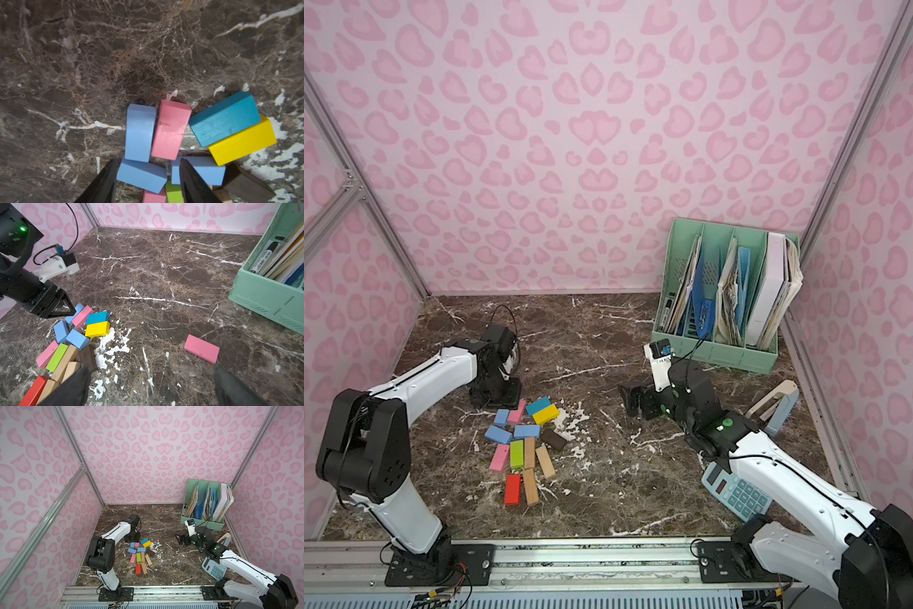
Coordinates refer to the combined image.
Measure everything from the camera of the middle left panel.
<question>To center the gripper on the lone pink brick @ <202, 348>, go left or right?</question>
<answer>It's right for the lone pink brick @ <202, 348>.</answer>
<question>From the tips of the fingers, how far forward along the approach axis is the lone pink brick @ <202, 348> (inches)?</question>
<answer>Roughly 4.8 in ahead of the tips.</answer>
